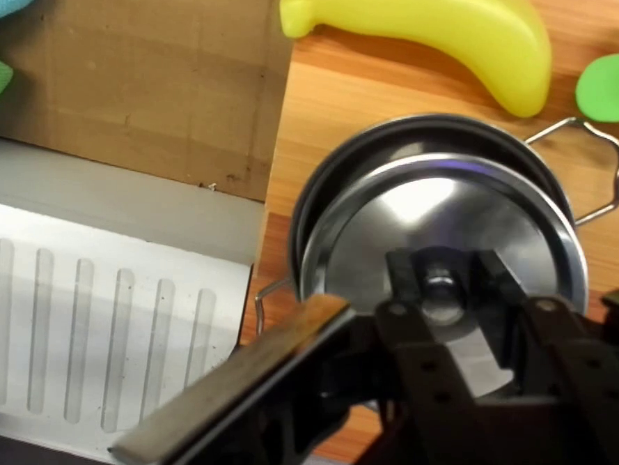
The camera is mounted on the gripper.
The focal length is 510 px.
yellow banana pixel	445,14
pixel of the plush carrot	not in this picture
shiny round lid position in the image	375,220
